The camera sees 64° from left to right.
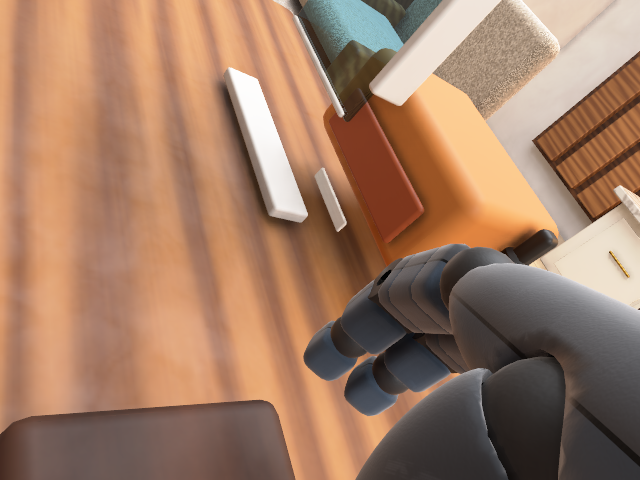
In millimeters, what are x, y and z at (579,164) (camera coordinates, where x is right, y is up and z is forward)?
(1890, 550, 3743)

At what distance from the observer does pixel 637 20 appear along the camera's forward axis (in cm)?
372.2

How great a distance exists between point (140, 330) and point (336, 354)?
5.89 inches

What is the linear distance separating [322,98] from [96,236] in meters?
0.388

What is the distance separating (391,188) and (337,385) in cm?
14.3

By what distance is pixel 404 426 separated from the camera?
0.076 meters

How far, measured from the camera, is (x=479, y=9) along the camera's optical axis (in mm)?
306

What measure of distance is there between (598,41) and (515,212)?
433.0cm

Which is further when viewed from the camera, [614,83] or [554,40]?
[614,83]

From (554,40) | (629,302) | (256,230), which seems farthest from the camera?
(629,302)

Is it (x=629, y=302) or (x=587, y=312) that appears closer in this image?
(x=587, y=312)

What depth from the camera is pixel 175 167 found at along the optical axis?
0.376 metres

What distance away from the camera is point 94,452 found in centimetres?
15.5

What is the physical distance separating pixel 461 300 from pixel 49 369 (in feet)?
0.688

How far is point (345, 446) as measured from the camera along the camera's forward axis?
1.042 feet

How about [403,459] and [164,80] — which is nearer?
[403,459]

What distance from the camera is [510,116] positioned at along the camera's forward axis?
4.367 metres

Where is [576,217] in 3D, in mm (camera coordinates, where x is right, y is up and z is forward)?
(1916, 168, 3839)

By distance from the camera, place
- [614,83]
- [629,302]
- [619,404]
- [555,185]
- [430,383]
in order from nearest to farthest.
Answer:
[619,404] < [430,383] < [629,302] < [614,83] < [555,185]

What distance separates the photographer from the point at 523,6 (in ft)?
5.433

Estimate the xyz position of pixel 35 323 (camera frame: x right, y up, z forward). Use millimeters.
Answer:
(-135, -40, 245)

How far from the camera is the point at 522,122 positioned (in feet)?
14.031

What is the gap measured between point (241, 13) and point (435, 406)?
0.634 m
